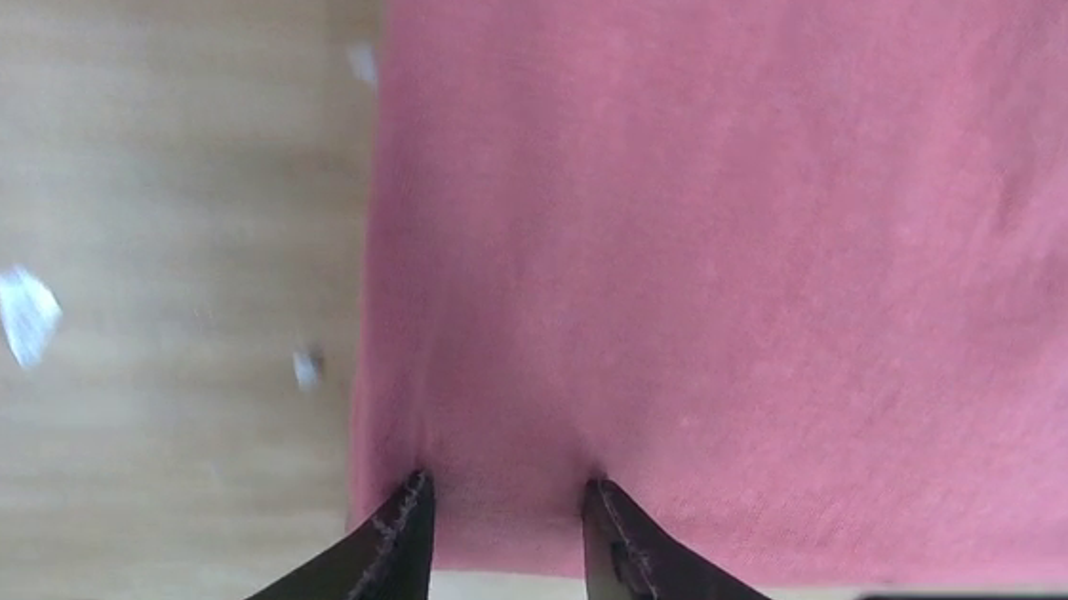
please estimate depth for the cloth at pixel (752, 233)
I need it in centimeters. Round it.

About 14 cm.

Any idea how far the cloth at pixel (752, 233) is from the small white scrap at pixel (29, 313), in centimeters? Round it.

I'd say 13 cm.

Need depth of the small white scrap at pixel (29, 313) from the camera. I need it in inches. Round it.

I'd say 5 in.

